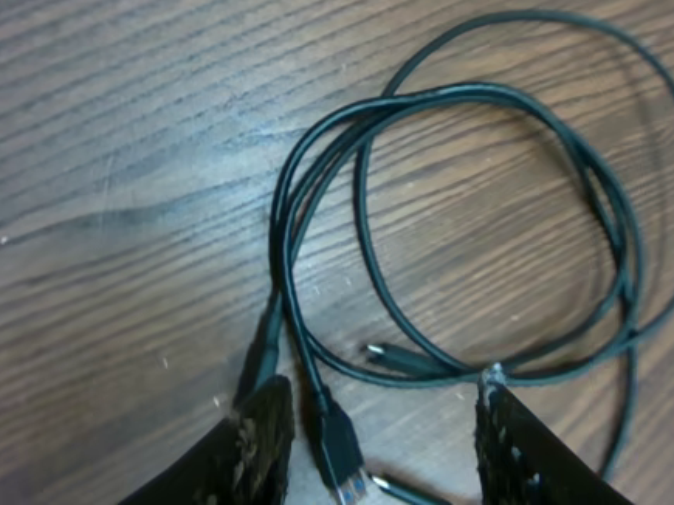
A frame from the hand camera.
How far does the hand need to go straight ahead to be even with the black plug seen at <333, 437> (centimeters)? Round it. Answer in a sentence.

In the gripper's forward direction, the gap from the tips to the black plug seen at <333, 437> measures 6 centimeters.

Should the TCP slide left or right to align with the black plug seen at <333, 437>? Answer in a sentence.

With respect to the fingers, the black plug seen at <333, 437> is located on the left.

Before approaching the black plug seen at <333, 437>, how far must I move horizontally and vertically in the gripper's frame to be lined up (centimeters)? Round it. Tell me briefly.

You'd move 2 centimeters to the left and 8 centimeters down.

